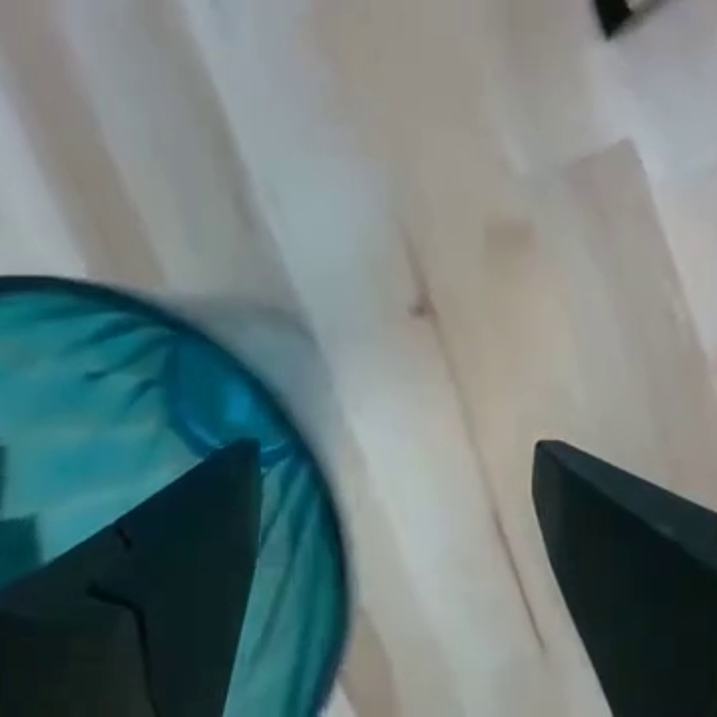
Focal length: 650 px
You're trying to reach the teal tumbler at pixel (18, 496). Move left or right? With the gripper as reference, the teal tumbler at pixel (18, 496) sits to the left.
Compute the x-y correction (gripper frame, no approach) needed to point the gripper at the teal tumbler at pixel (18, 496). To center the teal tumbler at pixel (18, 496) on the tool axis, the gripper moves 14.3 cm to the left and 8.5 cm down.
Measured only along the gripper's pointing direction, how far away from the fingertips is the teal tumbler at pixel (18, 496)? The remaining forward travel before the fingers are even with the teal tumbler at pixel (18, 496) is 12.3 cm.
